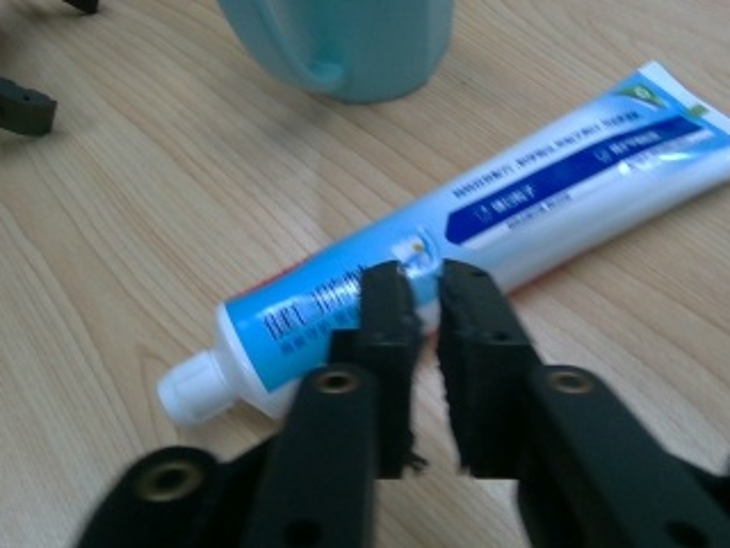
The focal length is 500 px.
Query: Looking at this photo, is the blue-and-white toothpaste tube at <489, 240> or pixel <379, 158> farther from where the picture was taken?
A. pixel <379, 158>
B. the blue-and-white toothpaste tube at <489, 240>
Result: A
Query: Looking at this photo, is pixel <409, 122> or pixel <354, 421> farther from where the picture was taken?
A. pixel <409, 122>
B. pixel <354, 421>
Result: A
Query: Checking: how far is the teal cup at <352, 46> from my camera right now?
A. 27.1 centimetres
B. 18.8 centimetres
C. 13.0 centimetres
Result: B
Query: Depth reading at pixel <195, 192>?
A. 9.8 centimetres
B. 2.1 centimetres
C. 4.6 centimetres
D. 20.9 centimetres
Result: D
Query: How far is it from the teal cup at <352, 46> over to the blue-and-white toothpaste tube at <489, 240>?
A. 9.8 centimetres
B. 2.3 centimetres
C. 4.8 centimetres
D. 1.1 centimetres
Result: A
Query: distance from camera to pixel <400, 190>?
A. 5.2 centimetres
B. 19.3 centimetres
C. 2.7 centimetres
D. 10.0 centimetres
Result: B
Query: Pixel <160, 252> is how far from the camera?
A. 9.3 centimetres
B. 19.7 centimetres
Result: B
